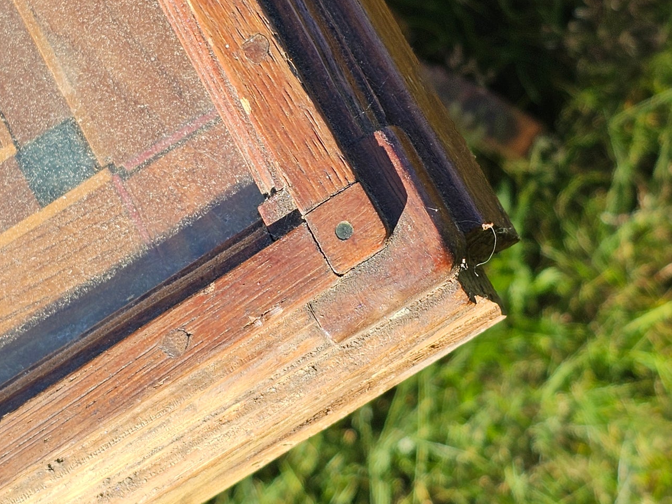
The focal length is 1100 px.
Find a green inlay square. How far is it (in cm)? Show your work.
Position in the image: (57, 161)
Edge pixels: (31, 190), (81, 131)
Size in pixels = √((81 - 31)² + (190 - 131)²) = 77 px
Actual size ≈ 1.9 cm
Depth = focal length × actual size / size in pixels = 1100 × 1.9 / 77 = 27.1 cm
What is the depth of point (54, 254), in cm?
27.0
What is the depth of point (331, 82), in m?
0.250
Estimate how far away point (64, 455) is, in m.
0.254
